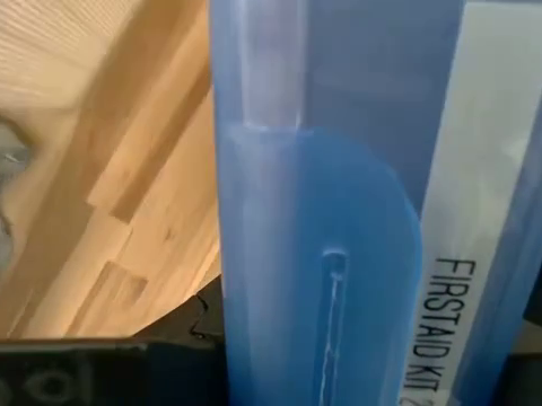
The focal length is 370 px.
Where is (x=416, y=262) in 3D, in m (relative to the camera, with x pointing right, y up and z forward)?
(0.020, -0.008, 0.050)

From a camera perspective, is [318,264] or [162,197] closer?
[318,264]

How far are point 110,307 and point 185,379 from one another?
363 mm

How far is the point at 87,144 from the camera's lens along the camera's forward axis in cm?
35.3

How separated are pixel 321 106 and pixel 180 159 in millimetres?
334

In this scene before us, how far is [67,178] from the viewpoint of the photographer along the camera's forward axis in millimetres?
354

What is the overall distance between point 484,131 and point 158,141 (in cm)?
34.7

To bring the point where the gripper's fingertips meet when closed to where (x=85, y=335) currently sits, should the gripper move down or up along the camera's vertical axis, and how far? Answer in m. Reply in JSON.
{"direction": "down", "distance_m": 0.111}

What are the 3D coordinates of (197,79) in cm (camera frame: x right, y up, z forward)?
(-7.0, 11.8, 35.7)

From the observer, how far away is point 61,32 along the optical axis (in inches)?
12.58

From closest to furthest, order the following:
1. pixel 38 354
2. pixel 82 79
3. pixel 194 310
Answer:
pixel 38 354 → pixel 194 310 → pixel 82 79

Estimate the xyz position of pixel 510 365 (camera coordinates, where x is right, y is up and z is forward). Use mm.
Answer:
(35, -24, 51)

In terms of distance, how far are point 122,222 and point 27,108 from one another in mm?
130

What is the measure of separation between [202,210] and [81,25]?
0.614 ft

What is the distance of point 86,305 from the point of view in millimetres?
369

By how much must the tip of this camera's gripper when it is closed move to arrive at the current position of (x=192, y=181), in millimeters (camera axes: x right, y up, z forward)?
(-95, 42, 259)

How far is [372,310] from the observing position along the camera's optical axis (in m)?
0.052

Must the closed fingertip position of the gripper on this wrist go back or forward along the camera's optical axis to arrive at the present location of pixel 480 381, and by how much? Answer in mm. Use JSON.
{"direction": "back", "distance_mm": 51}

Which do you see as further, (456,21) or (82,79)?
(82,79)

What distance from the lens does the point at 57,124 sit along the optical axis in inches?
13.71

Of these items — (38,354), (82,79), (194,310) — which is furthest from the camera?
(82,79)

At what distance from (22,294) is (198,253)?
0.546 feet

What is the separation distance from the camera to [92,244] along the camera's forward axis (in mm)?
363

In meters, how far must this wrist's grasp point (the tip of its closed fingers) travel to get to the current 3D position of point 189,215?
0.281

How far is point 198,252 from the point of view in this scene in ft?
1.233

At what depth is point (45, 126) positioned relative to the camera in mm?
347
